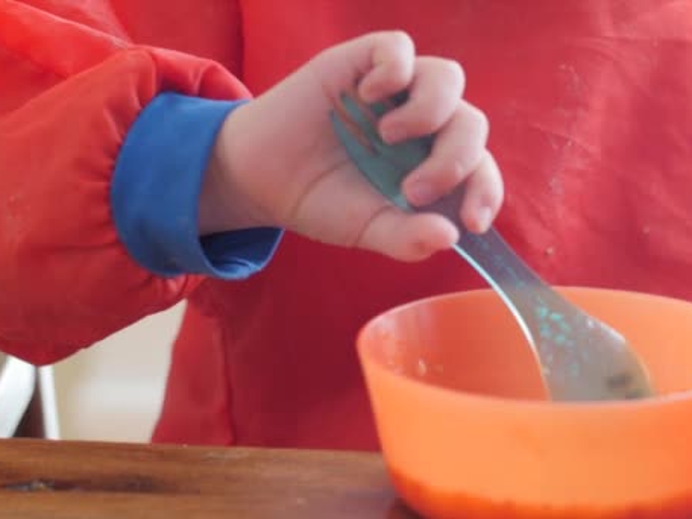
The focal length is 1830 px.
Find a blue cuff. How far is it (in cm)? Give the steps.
Pixel: (176, 193)
Opposite edges: (149, 103), (204, 273)
Size in the image = √((204 − 149)² + (273 − 103)²) = 179 px
Real size ≈ 6.0 cm
Distance = focal length × real size ÷ size in the image = 1830 × 6.0 ÷ 179 = 61.3 cm
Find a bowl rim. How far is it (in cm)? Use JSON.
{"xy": [572, 404], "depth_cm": 51.4}
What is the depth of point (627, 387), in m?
0.580
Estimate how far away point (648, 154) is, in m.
0.758
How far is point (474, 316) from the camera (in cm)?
60.8
